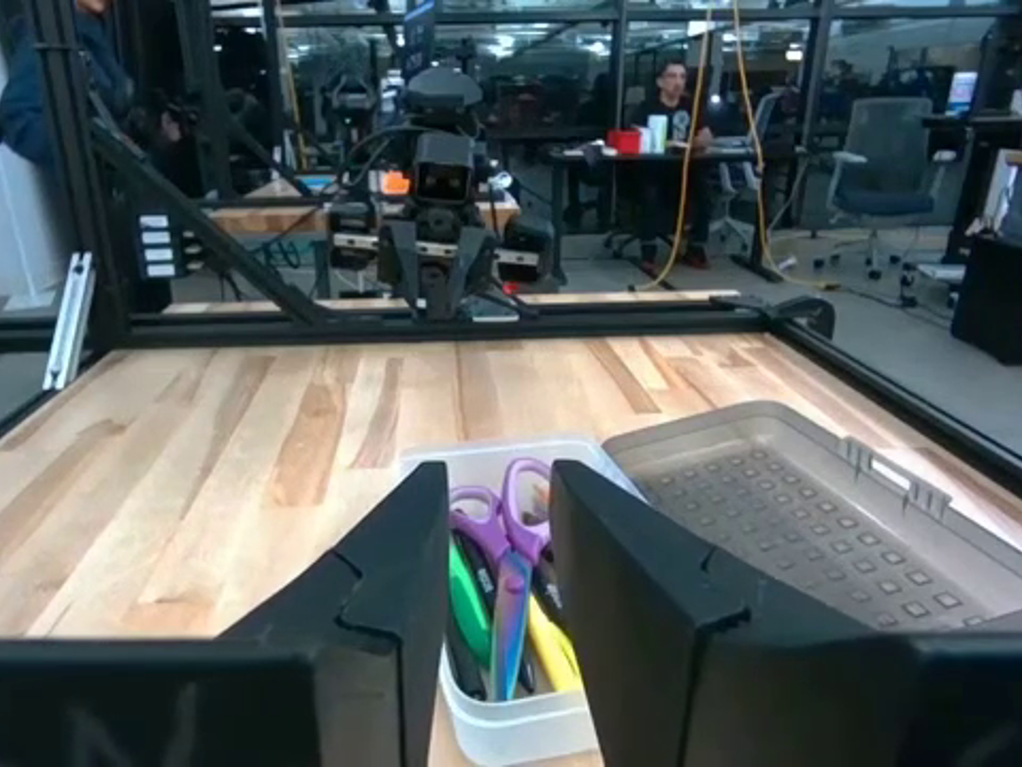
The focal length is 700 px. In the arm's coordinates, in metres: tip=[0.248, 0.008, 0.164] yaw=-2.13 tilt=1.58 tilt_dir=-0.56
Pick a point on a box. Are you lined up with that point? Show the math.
Box: at (503, 714)
Where the gripper would land if it went straight down: below the image
Offset right in the image ≈ 0.001 m
Offset up in the image ≈ 0.128 m
Image right, in the arm's axes = (cos(yaw), sin(yaw)) = (cos(-2.13), sin(-2.13)) = (-0.531, -0.848)
Image up, in the arm's axes = (-sin(yaw), cos(yaw)) = (0.848, -0.531)
Move = offset right · image right + offset up · image up = 0.001 · (-0.531, -0.848) + 0.128 · (0.848, -0.531) = (0.108, -0.069) m
Target = tip + move = (0.248, 0.008) + (0.108, -0.069) = (0.356, -0.061) m
Length of the move = √(0.108² + (-0.069)²) = 0.128 m
Lined up (within 0.02 m)? 0.128 ≥ 0.02, so no
